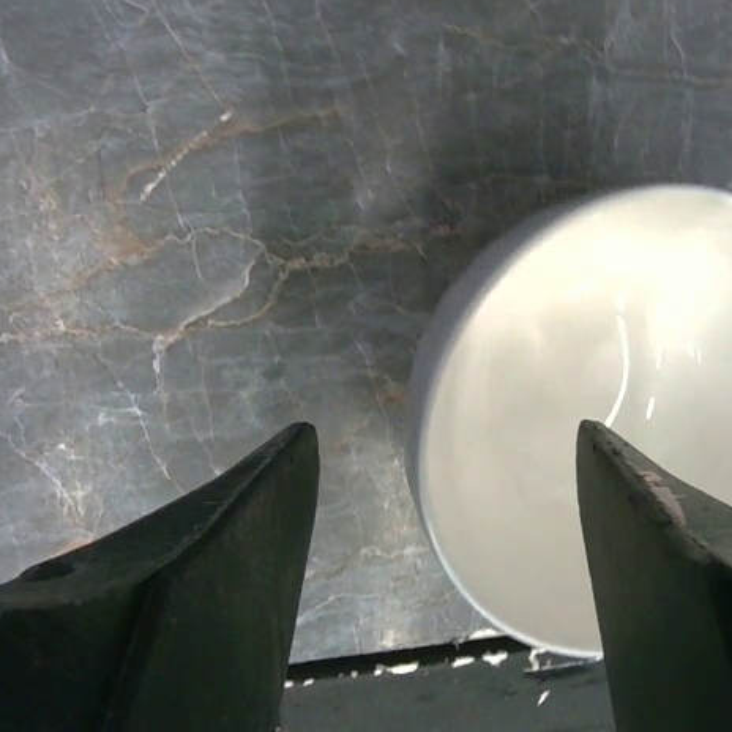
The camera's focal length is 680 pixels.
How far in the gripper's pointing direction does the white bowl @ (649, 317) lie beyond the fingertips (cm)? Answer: Approx. 6.6 centimetres.
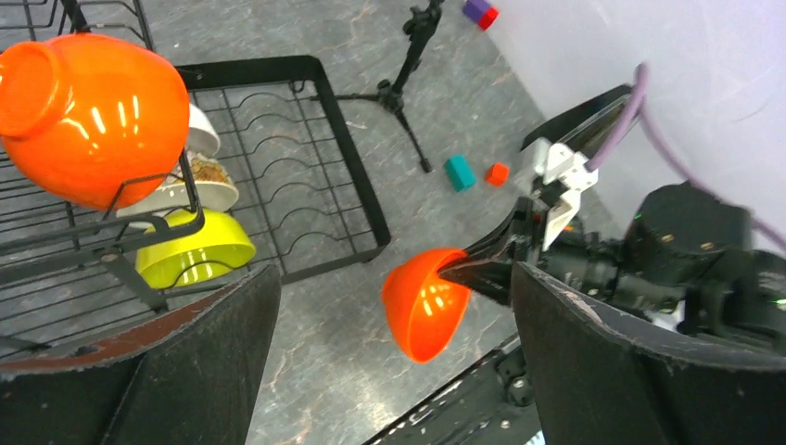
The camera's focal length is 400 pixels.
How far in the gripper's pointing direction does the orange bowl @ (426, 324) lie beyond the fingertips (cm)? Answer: Approx. 10.0 centimetres.
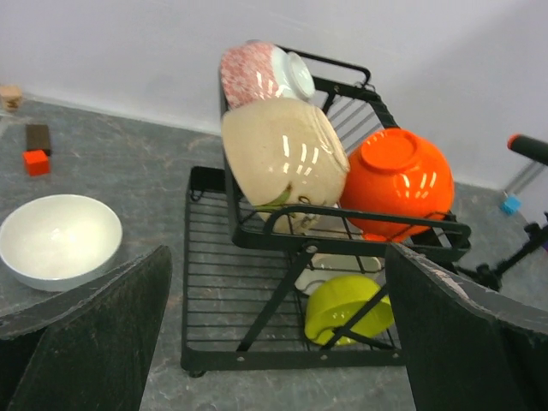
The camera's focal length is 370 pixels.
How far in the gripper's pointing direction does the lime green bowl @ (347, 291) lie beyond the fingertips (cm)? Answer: Approx. 11.2 centimetres.
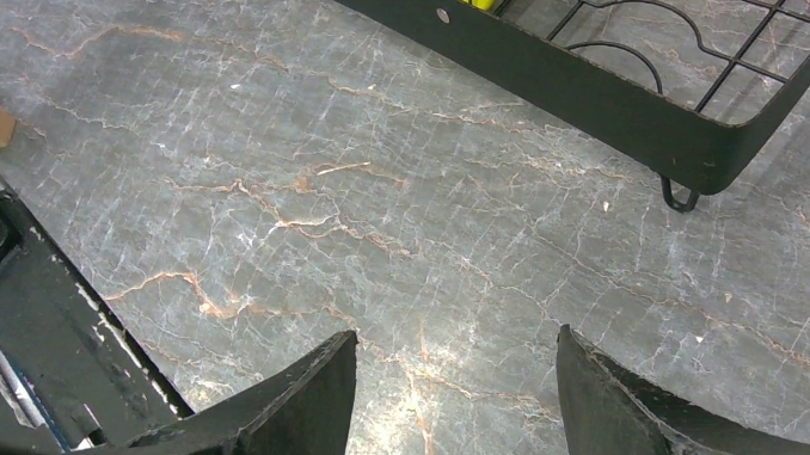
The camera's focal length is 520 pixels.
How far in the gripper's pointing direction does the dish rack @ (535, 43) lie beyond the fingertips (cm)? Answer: Approx. 13.8 centimetres.
